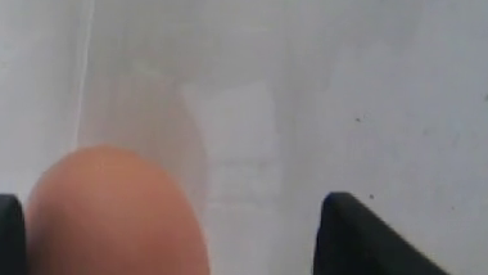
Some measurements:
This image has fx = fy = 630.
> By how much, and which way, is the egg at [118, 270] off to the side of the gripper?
11 mm left, approximately.
